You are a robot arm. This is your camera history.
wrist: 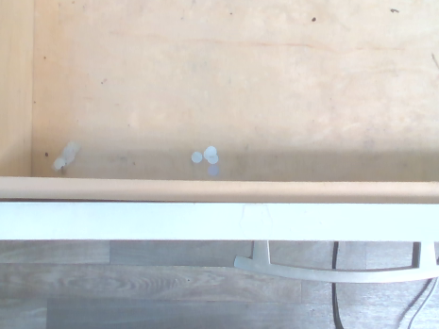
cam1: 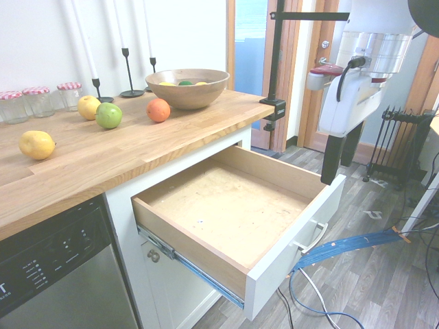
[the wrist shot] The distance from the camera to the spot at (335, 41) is 391 mm.
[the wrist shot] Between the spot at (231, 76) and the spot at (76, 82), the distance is 104 mm.
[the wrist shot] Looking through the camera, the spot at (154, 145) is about 375 mm away.
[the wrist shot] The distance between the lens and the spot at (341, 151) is 384 mm.
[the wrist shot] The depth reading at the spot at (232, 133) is 380 mm.
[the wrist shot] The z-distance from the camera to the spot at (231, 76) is 383 mm.
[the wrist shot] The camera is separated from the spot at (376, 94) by 390 mm.
